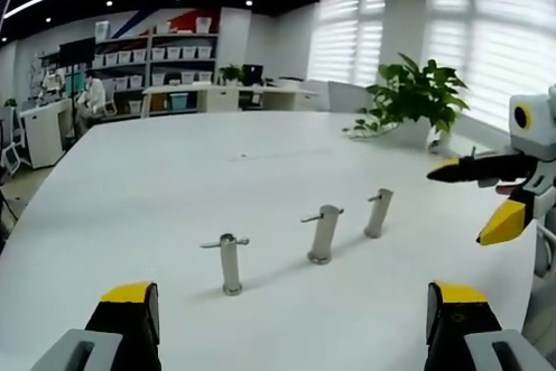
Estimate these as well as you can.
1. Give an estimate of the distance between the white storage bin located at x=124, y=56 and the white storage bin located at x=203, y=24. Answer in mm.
approximately 1748 mm
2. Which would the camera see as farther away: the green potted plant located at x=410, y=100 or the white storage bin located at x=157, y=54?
the white storage bin
